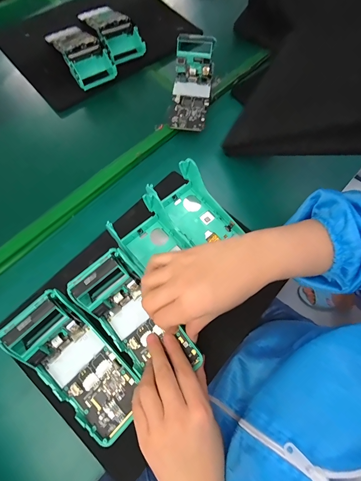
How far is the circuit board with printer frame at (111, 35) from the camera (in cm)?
51.6
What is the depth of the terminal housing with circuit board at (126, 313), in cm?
32.0
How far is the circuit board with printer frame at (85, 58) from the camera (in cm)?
48.8
